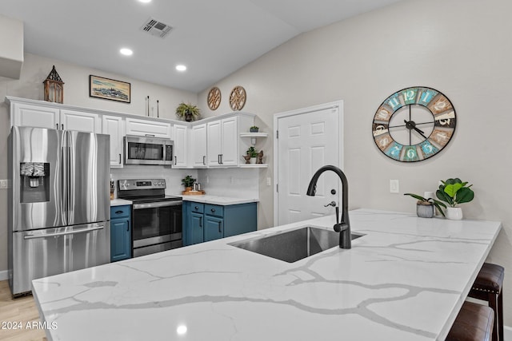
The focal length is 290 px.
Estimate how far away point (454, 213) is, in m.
2.217
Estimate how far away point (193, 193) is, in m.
4.758
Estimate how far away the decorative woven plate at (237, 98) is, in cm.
433.6
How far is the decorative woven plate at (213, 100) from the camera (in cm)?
477.3
